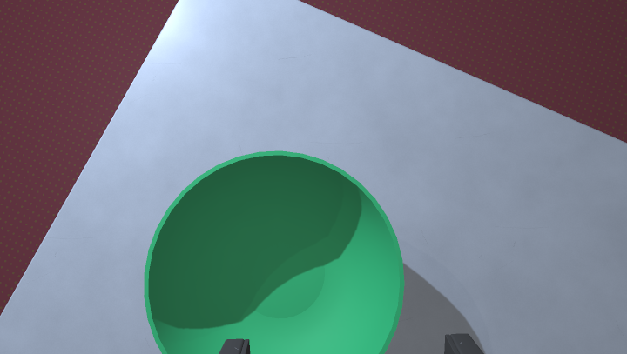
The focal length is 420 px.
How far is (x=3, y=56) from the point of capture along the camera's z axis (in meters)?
1.075

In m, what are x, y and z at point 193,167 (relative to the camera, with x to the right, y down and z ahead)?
(-0.098, -0.008, 0.343)

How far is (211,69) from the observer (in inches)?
14.05

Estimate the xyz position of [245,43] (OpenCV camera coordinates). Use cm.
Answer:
(-5.9, -11.6, 36.0)

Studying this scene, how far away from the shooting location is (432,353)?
0.319 meters

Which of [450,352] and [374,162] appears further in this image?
[374,162]

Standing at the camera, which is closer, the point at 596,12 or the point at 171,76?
the point at 171,76

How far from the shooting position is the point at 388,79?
355 mm

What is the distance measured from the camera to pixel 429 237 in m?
0.333

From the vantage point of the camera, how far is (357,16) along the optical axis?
1089 millimetres

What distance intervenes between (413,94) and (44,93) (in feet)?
3.447

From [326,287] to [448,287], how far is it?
3.81 inches

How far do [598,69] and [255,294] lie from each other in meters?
1.131

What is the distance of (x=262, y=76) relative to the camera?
0.356m

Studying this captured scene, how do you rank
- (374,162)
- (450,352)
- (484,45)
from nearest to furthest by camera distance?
1. (450,352)
2. (374,162)
3. (484,45)

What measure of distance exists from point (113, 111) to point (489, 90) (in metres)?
0.959

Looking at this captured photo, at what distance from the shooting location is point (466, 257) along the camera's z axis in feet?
1.085
